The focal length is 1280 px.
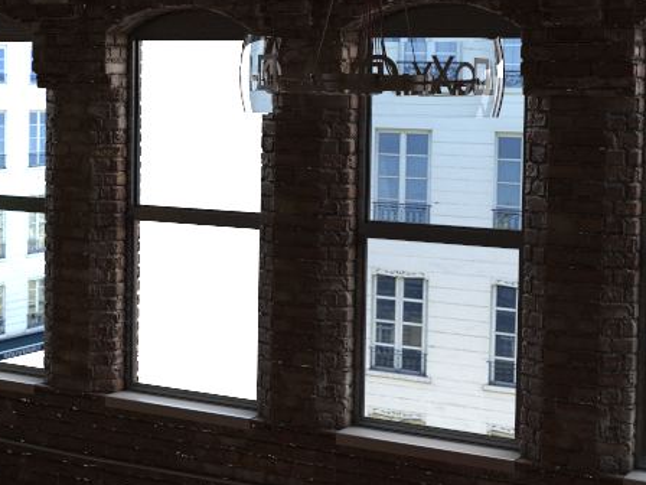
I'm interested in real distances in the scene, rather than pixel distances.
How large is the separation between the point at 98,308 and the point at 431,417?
203cm

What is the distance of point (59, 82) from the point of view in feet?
23.6

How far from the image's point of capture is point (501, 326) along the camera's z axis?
244 inches

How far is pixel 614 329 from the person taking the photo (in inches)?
228

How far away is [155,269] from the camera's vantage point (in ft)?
23.6

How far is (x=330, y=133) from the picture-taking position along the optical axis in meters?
6.40

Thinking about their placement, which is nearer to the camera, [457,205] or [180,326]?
[457,205]

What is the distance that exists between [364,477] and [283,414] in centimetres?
53

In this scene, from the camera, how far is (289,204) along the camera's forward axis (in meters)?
6.52

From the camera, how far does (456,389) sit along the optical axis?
20.8 ft

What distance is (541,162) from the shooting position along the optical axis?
5.87 m

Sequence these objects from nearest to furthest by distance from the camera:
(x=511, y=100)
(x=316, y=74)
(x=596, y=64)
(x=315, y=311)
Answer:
(x=316, y=74) < (x=596, y=64) < (x=511, y=100) < (x=315, y=311)

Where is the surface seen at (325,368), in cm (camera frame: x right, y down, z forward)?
(1, 64, 654)

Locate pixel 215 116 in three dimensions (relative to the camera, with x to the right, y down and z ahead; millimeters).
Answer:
(-584, -687, 6930)

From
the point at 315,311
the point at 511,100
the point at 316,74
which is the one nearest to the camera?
the point at 316,74

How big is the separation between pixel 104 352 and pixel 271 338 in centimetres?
115

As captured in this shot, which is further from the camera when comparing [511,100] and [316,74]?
[511,100]

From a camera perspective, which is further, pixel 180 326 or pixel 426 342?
pixel 180 326

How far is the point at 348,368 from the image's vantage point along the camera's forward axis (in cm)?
656

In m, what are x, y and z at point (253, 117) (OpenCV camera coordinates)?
(-0.37, -0.67, 6.81)

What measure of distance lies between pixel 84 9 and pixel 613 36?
297 cm

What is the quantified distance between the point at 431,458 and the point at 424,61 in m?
3.16

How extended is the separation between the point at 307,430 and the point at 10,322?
7.16 feet
